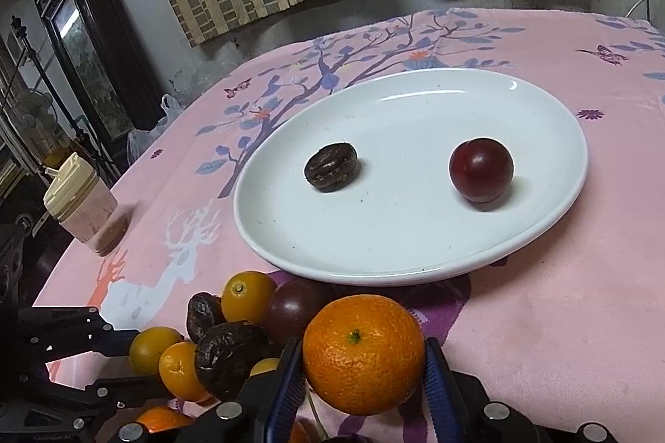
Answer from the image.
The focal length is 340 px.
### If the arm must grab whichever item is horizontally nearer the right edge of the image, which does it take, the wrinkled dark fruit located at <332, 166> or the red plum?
The red plum.

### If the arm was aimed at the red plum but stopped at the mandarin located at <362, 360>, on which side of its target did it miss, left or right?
Left.

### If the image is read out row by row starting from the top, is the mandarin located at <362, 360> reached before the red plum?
No.

